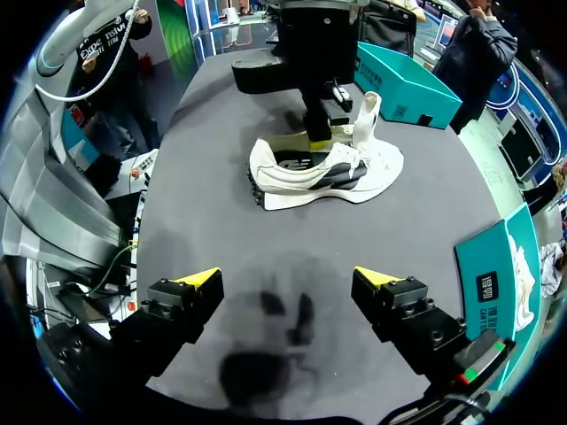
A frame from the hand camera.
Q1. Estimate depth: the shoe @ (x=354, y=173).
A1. 271 millimetres

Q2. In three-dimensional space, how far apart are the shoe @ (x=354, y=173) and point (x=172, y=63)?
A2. 4448 millimetres

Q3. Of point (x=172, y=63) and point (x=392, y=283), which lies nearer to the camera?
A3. point (x=392, y=283)

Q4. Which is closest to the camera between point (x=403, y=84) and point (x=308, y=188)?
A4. point (x=308, y=188)

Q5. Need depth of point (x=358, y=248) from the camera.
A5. 280 millimetres

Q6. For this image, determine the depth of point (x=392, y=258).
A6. 270 millimetres

